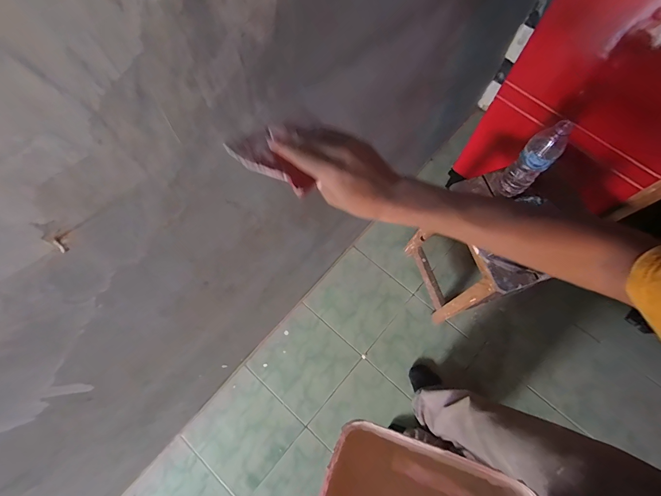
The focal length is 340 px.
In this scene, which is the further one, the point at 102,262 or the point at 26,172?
the point at 102,262

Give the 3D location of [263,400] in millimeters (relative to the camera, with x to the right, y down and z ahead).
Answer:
(-227, 517, 1152)

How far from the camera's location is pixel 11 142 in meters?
0.233

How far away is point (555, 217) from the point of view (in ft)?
1.162

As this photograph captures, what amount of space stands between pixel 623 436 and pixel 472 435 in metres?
0.767

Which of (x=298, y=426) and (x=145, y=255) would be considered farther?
(x=298, y=426)

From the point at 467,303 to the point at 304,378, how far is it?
1.993ft

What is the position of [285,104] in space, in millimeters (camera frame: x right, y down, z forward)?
(-57, -183, 432)

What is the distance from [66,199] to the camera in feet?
0.952

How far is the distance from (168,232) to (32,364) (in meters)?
0.208

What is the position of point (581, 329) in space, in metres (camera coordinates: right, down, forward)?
(0.868, 0.282, 1.170)

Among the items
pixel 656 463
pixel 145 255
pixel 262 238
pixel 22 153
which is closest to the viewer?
pixel 22 153

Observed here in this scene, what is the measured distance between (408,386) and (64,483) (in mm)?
937

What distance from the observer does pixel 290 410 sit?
1.143 m

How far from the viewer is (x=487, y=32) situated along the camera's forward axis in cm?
120.1

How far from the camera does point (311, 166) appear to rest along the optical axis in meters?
0.371

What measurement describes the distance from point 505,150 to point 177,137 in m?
0.972

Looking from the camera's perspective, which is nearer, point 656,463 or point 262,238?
point 262,238

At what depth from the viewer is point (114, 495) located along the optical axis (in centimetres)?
93.2

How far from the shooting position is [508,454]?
0.595 meters

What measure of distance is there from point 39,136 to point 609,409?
153.5cm

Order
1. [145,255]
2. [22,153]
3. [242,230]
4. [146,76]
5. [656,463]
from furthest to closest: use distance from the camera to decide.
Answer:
1. [656,463]
2. [242,230]
3. [145,255]
4. [146,76]
5. [22,153]

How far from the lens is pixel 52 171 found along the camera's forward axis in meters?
0.266
